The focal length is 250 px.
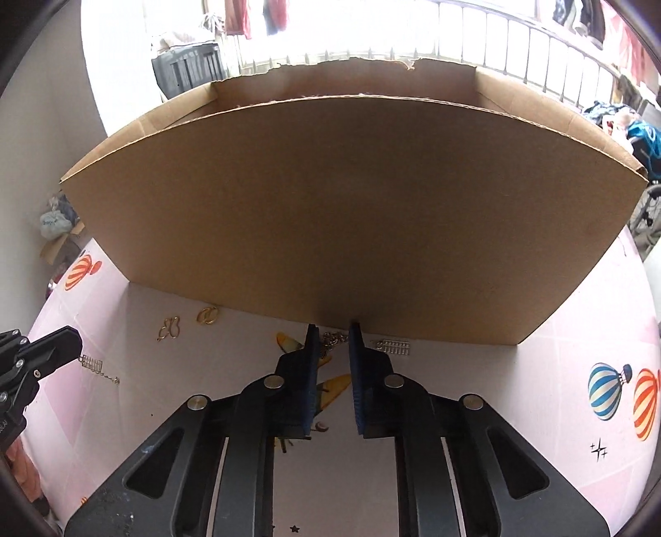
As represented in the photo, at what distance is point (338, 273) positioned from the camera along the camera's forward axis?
0.311 feet

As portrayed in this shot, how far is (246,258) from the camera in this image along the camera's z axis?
0.326 feet

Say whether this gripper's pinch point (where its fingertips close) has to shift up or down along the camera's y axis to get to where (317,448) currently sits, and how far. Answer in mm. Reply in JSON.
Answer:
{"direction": "down", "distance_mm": 47}

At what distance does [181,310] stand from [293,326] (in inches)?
3.29

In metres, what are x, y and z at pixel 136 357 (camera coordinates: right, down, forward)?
(-0.140, 0.060, 0.129)

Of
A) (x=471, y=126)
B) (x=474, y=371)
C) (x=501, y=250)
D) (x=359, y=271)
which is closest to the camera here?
(x=471, y=126)

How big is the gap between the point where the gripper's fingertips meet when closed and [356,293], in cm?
3.8

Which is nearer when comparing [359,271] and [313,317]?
[359,271]

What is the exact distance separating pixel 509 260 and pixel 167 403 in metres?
0.18

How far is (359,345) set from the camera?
0.10 meters

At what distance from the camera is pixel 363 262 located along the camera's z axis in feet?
0.28

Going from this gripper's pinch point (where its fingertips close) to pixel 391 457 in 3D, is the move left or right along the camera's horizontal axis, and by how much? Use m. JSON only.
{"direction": "right", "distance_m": 0.024}

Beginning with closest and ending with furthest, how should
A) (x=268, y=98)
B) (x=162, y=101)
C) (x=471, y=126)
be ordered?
(x=471, y=126) < (x=268, y=98) < (x=162, y=101)

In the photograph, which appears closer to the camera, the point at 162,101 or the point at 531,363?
the point at 531,363

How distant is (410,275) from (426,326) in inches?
1.55

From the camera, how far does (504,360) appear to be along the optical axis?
114mm

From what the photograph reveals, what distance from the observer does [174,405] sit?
0.364 feet

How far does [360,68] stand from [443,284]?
193 millimetres

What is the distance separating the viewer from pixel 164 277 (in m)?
0.14

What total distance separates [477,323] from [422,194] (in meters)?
0.08

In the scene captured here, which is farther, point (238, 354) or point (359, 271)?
point (238, 354)

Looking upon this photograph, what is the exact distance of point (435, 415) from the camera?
62 millimetres

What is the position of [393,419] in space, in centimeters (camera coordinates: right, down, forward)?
(1.6, 4.2, 6.2)

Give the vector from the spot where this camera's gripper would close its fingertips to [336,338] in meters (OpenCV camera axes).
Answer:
(-0.002, -0.002, 0.002)

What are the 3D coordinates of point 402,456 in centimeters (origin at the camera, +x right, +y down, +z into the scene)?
(1.5, 4.2, 4.5)

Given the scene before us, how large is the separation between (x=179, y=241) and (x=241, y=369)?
0.07 m

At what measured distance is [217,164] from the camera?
0.07 metres
